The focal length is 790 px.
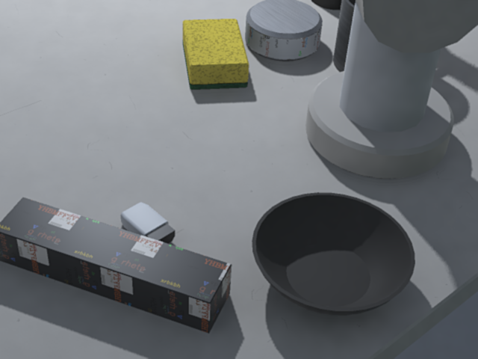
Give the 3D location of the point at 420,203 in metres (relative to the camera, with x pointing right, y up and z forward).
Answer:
(0.162, -0.022, 0.706)

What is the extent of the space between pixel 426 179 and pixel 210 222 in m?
0.209

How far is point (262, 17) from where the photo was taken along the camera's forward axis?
870 millimetres

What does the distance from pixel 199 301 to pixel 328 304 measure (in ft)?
0.350

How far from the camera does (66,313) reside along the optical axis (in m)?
0.595

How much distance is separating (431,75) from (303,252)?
0.661 feet

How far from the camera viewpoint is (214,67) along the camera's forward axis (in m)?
0.806

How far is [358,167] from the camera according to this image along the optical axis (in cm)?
72.2

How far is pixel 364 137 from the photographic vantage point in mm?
718

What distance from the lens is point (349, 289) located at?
0.620m

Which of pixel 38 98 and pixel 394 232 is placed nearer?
pixel 394 232

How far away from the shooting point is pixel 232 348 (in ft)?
1.894

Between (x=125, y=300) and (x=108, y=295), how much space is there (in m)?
0.014

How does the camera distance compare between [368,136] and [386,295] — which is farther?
[368,136]

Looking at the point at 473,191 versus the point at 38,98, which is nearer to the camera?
the point at 473,191

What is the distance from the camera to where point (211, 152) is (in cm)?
74.6

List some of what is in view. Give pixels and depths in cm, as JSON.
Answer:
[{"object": "bowl", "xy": [333, 253], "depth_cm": 64.9}, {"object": "box", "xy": [116, 263], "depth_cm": 58.7}]

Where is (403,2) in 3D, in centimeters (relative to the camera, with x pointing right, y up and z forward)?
(12.9, 13.8, 61.8)
